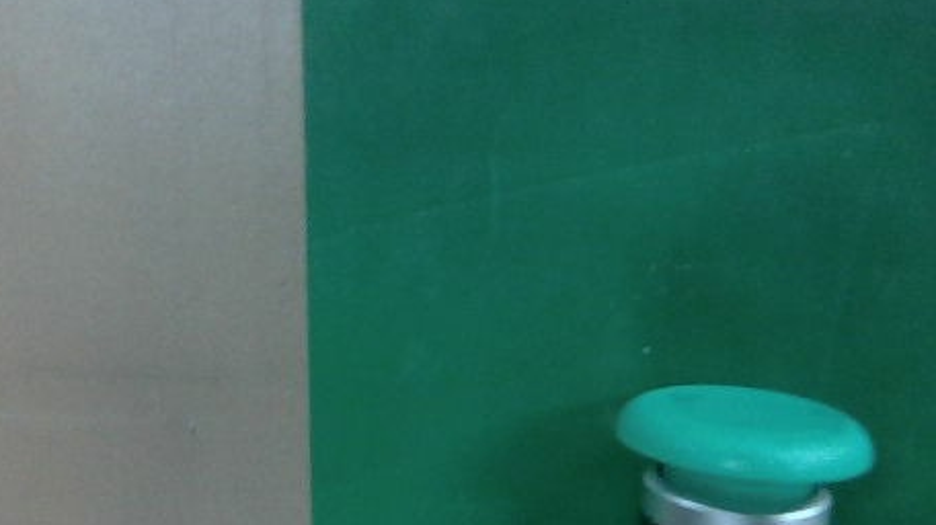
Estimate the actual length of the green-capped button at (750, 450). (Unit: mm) 40 mm
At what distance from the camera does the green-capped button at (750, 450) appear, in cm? 14.0 cm
